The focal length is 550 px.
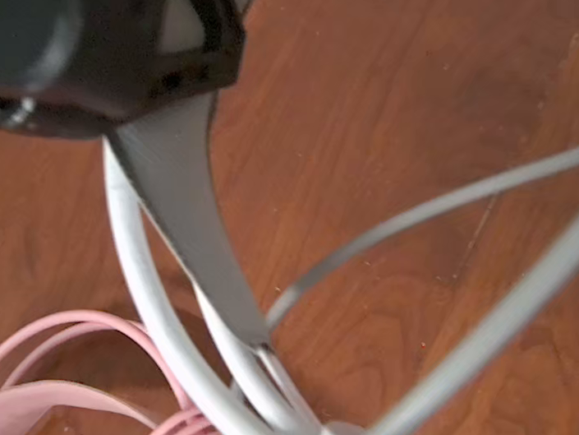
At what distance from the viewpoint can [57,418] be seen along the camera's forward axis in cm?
30.2

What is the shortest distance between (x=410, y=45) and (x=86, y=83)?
308 mm

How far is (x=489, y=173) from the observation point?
30.4 centimetres

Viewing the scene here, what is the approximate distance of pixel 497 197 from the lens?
0.300 metres

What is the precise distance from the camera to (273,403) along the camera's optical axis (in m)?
0.107

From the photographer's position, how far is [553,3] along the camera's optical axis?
0.331 metres

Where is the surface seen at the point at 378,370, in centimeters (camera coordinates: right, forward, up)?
(4.2, 28.0, -7.2)

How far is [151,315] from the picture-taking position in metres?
0.111

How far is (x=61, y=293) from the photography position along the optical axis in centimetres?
33.0

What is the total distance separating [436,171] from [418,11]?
0.096 meters

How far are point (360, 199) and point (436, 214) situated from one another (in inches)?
1.55

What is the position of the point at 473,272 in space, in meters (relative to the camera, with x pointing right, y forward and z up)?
(0.088, 0.289, -0.027)

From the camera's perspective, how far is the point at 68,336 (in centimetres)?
30.4

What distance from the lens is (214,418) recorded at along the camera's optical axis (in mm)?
102

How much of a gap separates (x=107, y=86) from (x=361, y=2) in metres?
0.325

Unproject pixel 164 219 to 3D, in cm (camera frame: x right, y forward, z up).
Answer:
(-2.7, 11.4, -0.1)
